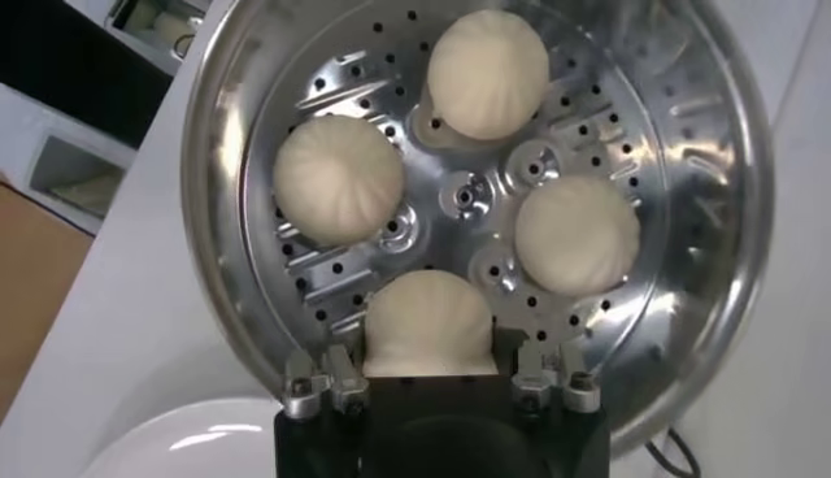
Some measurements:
Input: How wide do my fingers need to spread to hold the cream-white baozi at (339, 168)? (Unit: metres)
Output: 0.068
Input: How far off is the cream-white baozi at (339, 168) from whoever took this picture? (Unit: metres)
Output: 0.221
